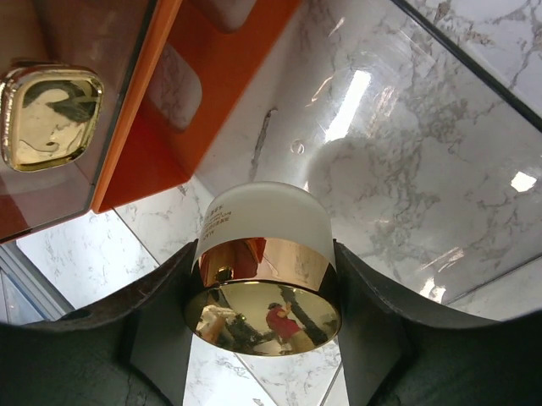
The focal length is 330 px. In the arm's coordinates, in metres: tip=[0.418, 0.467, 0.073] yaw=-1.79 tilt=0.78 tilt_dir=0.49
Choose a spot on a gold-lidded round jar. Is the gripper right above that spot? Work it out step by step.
Gold-lidded round jar: at (264, 292)
Going straight down, the gripper lands at: (315, 216)
Gap right in the image ≈ 0.027 m (measured in the arm's xy plane; from this camera angle, the point appears left of the landing spot)
Gap up in the image ≈ 0.008 m (measured in the arm's xy plane; from this camera angle, the point appears below the landing spot)
Image right, in the arm's axes = (cos(yaw), sin(yaw)) = (cos(-1.79), sin(-1.79)) = (-0.217, -0.976)
Image up, in the arm's axes = (-sin(yaw), cos(yaw)) = (0.976, -0.217)
Move = gap right * image right + gap up * image up = 0.027 * (-0.217, -0.976) + 0.008 * (0.976, -0.217) = (0.002, -0.028) m
Target = tip + move = (0.418, 0.467) + (0.002, -0.028) = (0.420, 0.439) m
Length of the move = sqrt(0.002^2 + (-0.028)^2) = 0.028 m
Lined up (within 0.02 m)? 0.028 >= 0.02, so no
